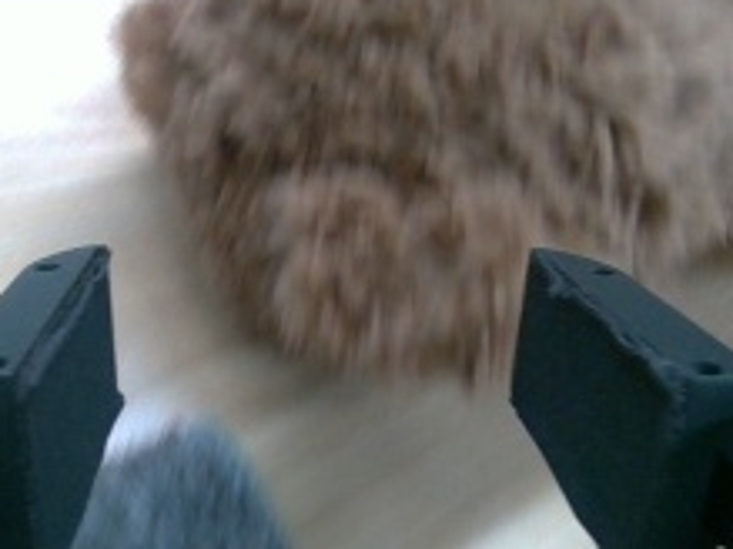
camera-to-pixel <684, 282> distance ... 27 centimetres
pixel <336, 122> depth from viewpoint ... 17 centimetres
lens-to-pixel <336, 312> distance ... 17 centimetres
